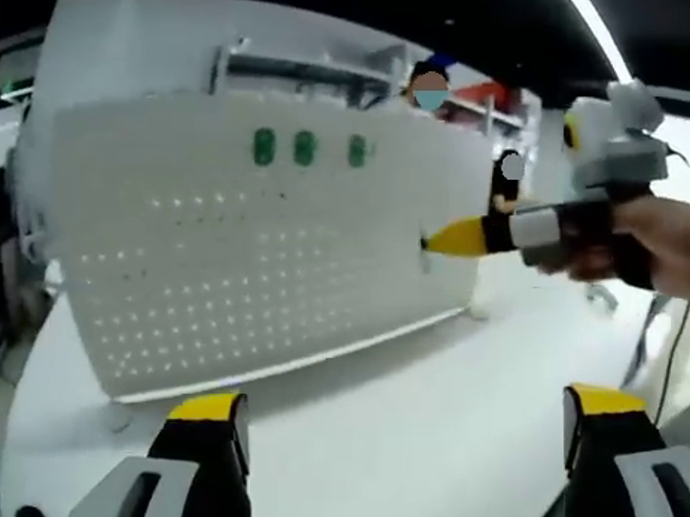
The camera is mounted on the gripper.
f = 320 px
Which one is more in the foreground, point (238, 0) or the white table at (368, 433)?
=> The nearer one is the white table at (368, 433).
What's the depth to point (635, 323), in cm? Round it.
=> Roughly 52 centimeters from the viewpoint.
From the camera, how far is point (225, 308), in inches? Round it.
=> About 15 inches.
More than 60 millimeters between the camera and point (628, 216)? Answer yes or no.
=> Yes
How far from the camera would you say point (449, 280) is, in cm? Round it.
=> Approximately 60 centimeters.
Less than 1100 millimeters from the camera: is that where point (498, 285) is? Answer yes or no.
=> Yes
